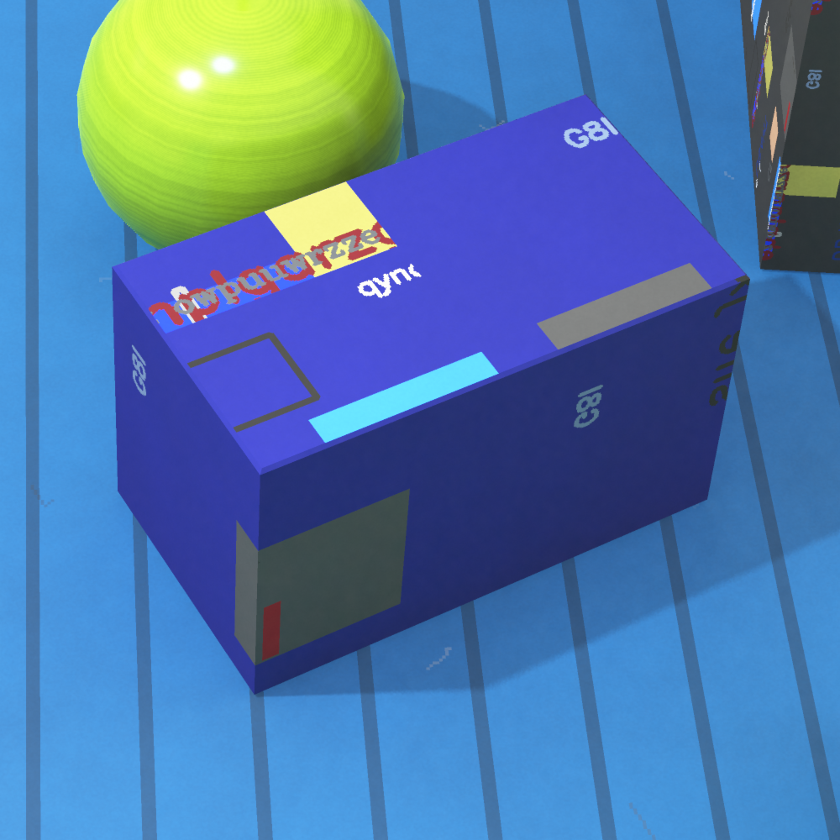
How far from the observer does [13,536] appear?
675 mm

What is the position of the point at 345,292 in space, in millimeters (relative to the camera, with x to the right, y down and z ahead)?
(-15, -26, 629)

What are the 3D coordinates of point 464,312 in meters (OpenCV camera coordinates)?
(0.009, -0.022, 0.627)

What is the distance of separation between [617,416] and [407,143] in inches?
5.62

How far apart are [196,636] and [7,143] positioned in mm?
160

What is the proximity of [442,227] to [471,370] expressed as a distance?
0.04m

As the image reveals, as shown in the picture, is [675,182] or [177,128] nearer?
[177,128]

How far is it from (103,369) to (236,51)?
0.08 m

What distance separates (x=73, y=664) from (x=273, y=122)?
12.9 cm

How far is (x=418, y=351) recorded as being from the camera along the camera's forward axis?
619 millimetres

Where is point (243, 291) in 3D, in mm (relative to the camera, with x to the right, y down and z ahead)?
(-36, -26, 628)

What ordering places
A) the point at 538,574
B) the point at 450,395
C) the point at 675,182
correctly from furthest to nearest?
the point at 675,182
the point at 538,574
the point at 450,395

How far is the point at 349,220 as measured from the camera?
0.64 metres

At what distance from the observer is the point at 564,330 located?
2.052 ft

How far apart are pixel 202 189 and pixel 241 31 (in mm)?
36

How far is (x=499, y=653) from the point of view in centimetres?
66.1

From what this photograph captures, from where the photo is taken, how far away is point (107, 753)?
63.8cm

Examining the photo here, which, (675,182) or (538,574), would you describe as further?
(675,182)

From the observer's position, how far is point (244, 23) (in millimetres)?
688

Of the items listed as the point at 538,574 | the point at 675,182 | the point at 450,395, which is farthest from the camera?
the point at 675,182

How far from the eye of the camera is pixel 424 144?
76.6 centimetres

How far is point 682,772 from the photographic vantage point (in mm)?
643
